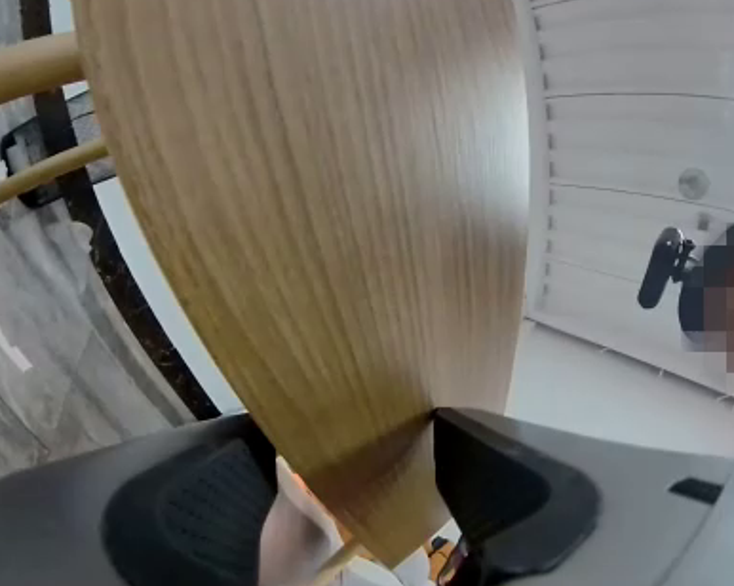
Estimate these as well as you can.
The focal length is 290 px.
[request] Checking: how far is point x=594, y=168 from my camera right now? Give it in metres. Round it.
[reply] 1.8m.
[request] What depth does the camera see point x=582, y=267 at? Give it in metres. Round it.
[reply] 2.2m.
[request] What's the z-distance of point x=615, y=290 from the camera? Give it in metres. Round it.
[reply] 2.1m.
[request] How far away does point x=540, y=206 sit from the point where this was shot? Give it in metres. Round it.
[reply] 2.2m.
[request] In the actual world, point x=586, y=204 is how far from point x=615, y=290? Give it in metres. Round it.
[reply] 0.8m.
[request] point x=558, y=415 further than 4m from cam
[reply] No.
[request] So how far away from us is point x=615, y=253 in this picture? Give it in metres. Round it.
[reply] 1.9m.
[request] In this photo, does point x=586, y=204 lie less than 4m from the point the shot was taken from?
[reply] Yes.
